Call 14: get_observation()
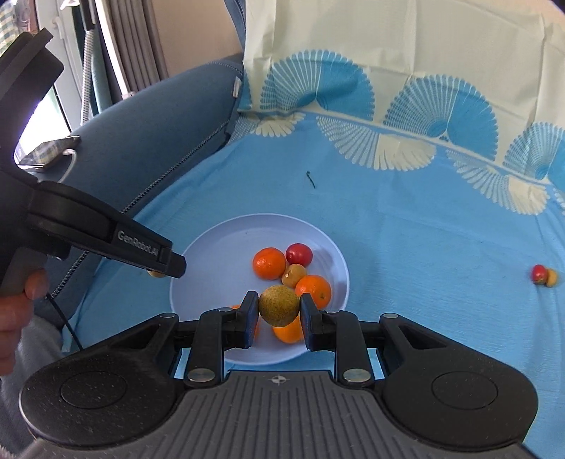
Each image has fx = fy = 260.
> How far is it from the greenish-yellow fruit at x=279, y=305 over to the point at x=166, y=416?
Approximately 9.1 cm.
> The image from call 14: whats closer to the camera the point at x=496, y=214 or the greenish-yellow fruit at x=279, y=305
The greenish-yellow fruit at x=279, y=305, by the look of it.
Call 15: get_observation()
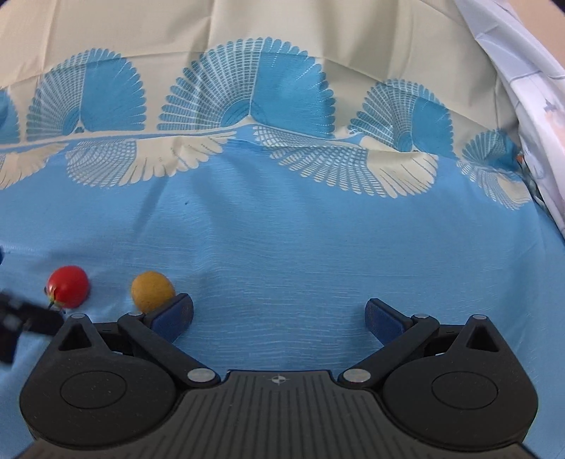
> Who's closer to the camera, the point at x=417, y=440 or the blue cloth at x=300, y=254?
The point at x=417, y=440, by the look of it.
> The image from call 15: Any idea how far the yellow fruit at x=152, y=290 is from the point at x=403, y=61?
Somewhere around 49.0 cm.
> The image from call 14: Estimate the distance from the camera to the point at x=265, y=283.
About 29.6 cm.
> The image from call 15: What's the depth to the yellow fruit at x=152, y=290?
Roughly 13.4 cm from the viewpoint.
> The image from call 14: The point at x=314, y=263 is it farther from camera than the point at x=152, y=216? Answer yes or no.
No.
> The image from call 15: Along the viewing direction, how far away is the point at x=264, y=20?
About 29.2 cm.
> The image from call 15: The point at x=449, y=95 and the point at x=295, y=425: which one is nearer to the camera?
The nearer one is the point at x=295, y=425.
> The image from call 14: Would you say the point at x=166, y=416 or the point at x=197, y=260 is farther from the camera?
The point at x=197, y=260 sits farther back.
